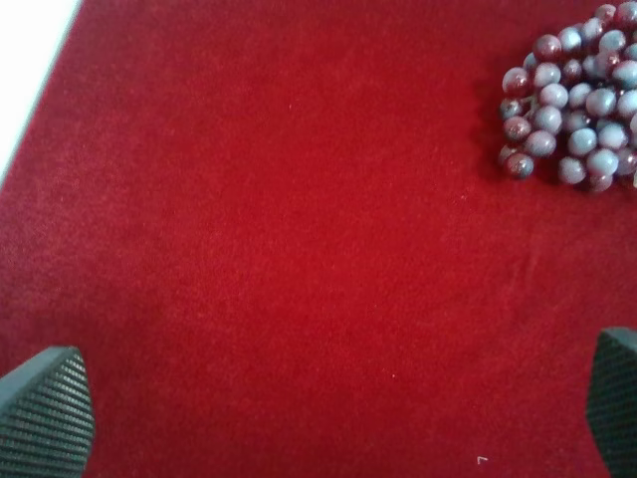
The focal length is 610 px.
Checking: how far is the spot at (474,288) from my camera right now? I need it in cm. 38.6 centimetres
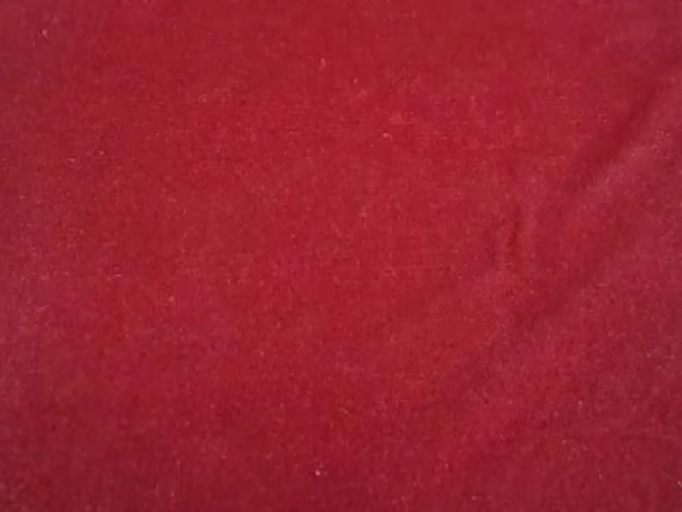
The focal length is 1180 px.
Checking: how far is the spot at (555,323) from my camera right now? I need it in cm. 40.2 centimetres
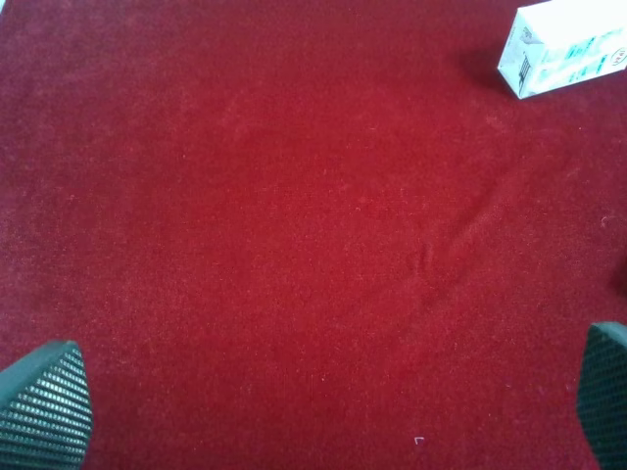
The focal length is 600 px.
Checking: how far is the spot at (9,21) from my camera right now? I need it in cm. 53.9 centimetres
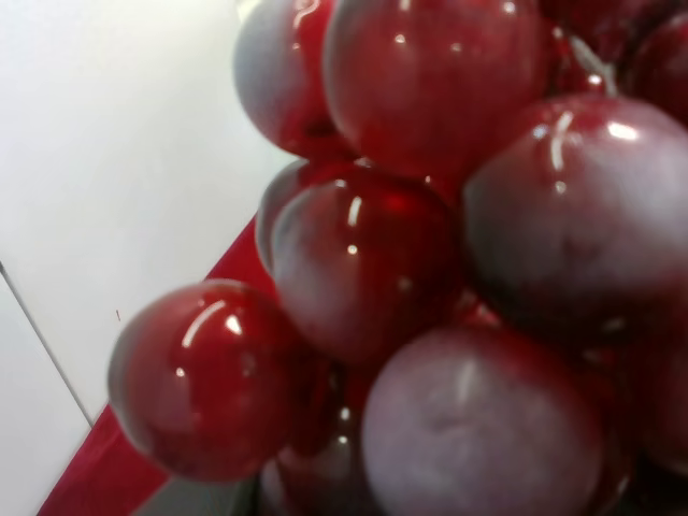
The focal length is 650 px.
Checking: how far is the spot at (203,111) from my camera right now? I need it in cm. 70.7 centimetres
